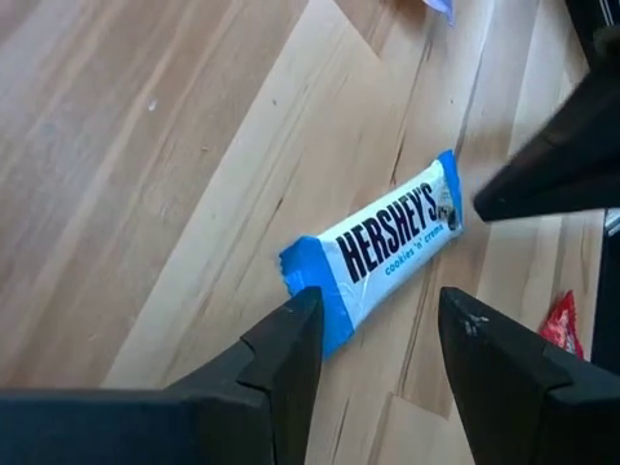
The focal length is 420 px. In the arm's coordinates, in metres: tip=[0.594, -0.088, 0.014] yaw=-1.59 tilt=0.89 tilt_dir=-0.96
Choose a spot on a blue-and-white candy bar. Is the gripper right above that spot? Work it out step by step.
Blue-and-white candy bar: pixel (376, 252)
Spot straight below the gripper: (341, 307)
Offset right in the image ≈ 0.014 m
Offset up in the image ≈ 0.016 m
Image right, in the arm's axes = (cos(yaw), sin(yaw)) = (cos(-1.59), sin(-1.59)) = (-0.019, -1.000)
Image up, in the arm's axes = (-sin(yaw), cos(yaw)) = (1.000, -0.019)
Move = offset right · image right + offset up · image up = 0.014 · (-0.019, -1.000) + 0.016 · (1.000, -0.019) = (0.016, -0.014) m
Target = tip + move = (0.594, -0.088) + (0.016, -0.014) = (0.610, -0.102) m
Distance to move = √(0.016² + (-0.014)²) = 0.021 m
Lined up (within 0.02 m)? 0.021 ≥ 0.02, so no
